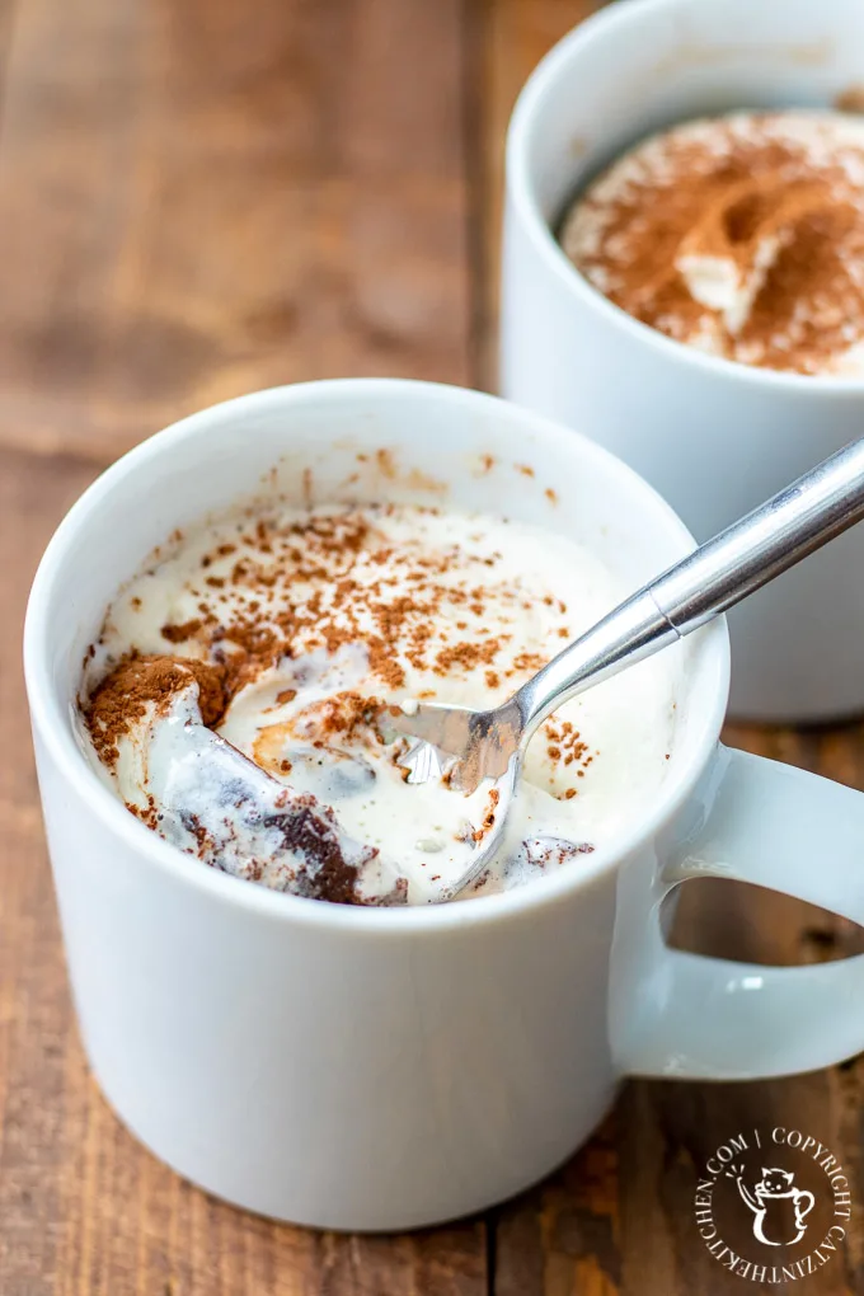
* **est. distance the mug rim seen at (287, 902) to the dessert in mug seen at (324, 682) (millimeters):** 51
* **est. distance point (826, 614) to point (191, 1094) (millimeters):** 120
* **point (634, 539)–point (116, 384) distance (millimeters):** 134
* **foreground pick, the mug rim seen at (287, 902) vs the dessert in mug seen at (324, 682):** mug rim
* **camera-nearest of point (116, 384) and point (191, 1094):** point (191, 1094)
